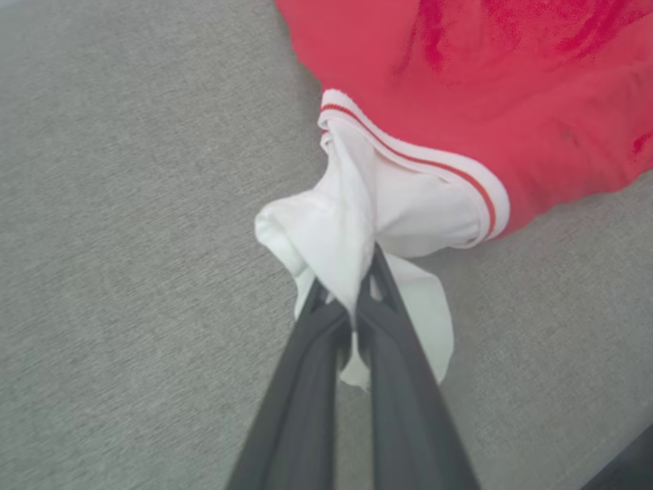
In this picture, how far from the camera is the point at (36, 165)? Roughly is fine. approx. 25 cm
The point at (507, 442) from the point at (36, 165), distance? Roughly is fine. approx. 31 cm
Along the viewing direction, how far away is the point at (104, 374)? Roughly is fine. approx. 20 cm
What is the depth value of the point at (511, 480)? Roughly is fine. approx. 19 cm
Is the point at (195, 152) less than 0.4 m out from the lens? yes
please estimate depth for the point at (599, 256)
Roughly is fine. approx. 21 cm
